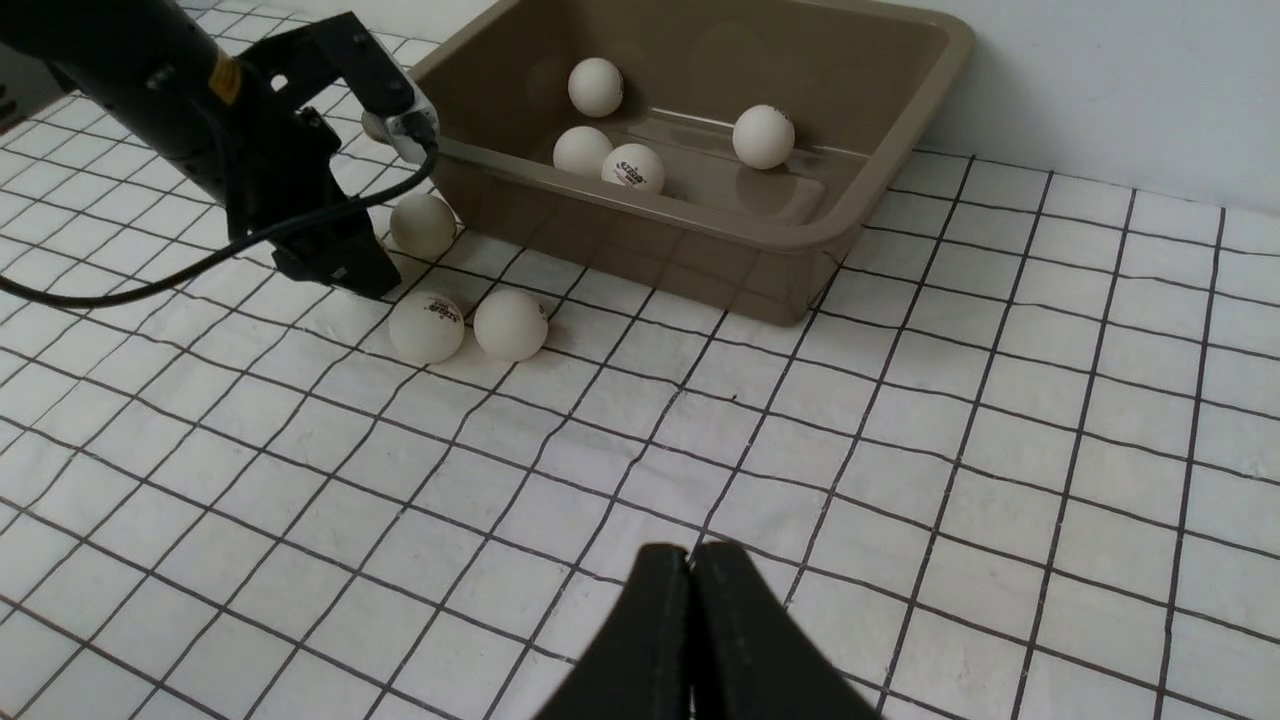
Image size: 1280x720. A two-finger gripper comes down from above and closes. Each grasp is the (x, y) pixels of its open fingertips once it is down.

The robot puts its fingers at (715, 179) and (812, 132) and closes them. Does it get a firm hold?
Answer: No

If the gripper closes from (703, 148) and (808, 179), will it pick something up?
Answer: Yes

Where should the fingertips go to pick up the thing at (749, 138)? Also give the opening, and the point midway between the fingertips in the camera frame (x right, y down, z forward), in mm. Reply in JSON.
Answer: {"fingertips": [[718, 151], [805, 165]], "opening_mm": 63, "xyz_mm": [69, -147, 612]}

